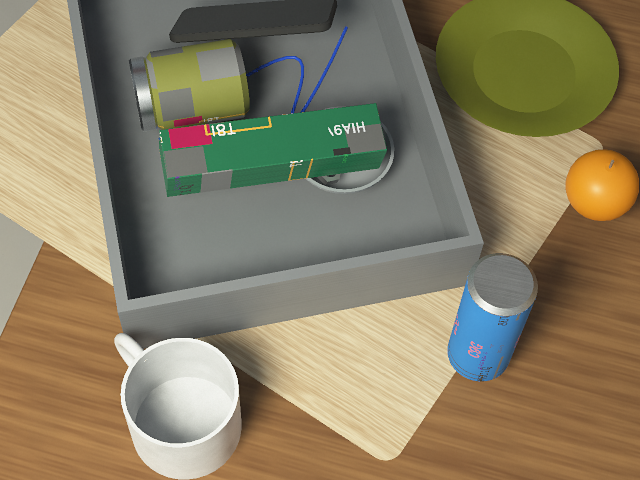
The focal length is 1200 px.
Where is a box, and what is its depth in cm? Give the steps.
Location: (271, 149)
Opposite edges: (162, 163), (383, 134)
Span in pixels = √((383 - 162)² + (163 - 134)²) = 223 px
True span ≈ 19.2 cm
Distance = focal length · true span / span in pixels = 1200 · 19.2 / 223 = 103.3 cm
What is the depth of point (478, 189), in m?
1.096
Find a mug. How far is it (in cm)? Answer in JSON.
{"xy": [180, 405], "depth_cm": 98.2}
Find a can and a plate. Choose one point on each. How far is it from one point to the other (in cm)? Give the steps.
Can: pixel (491, 316), depth ≈ 89.4 cm
Plate: pixel (527, 65), depth ≈ 116.2 cm
Difference in the image plane ≈ 23.7 cm
Depth difference = 116.2 - 89.4 = 26.8 cm
Straight-line distance = √(difference in the image plane² + depth difference²) = √(23.7² + 26.8²) = 35.8 cm
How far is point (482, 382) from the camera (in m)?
1.003
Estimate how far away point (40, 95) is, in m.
1.133
